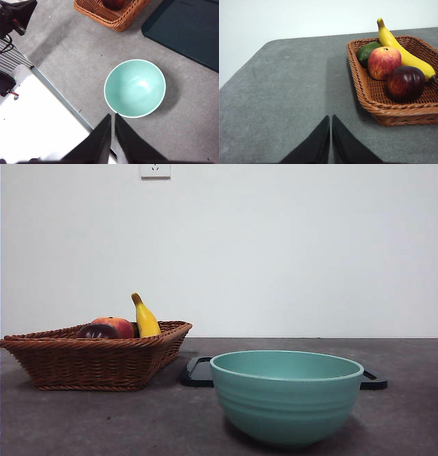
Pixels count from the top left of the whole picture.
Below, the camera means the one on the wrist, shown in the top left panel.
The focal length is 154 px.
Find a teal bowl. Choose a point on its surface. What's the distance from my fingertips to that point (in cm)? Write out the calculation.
Where the fingertips would meet: at (113, 118), depth ≈ 12.3 cm
Teal bowl: at (134, 88), depth ≈ 35.3 cm
Forward = object depth - fingertip depth = 35.3 - 12.3 = 23.0 cm
Right of the fingertips ≈ 5.0 cm
Down from the fingertips ≈ -1.5 cm
Straight-line distance = √(forward² + right² + down²) = √(23.0² + 5.0² + (-1.5)²) = 23.6 cm
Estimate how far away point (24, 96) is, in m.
0.459
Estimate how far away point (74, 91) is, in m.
0.405
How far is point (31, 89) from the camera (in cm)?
46.3
